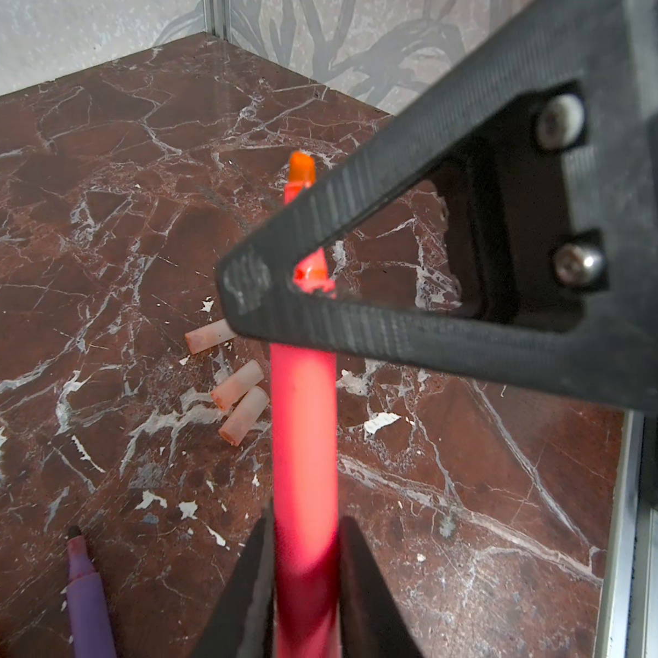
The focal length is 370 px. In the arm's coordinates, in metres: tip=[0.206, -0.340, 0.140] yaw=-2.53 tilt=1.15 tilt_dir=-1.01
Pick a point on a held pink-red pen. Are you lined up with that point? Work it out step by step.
Held pink-red pen: at (304, 434)
Spot straight below the gripper: (304, 541)
Gap right in the picture ≈ -0.003 m
Gap up in the picture ≈ 0.015 m
Picture right, in the arm's axes = (cos(yaw), sin(yaw)) = (cos(-2.53), sin(-2.53)) = (-0.819, -0.574)
Picture up, in the arm's axes = (-sin(yaw), cos(yaw)) = (0.574, -0.819)
Move = gap right × picture right + gap up × picture up = -0.003 × (-0.819, -0.574) + 0.015 × (0.574, -0.819) = (0.011, -0.011) m
Goal = tip + move = (0.206, -0.340) + (0.011, -0.011) = (0.217, -0.351) m
Length of the move = √(0.011² + (-0.011)²) = 0.016 m
Lined up (within 0.02 m)? 0.016 < 0.02, so yes
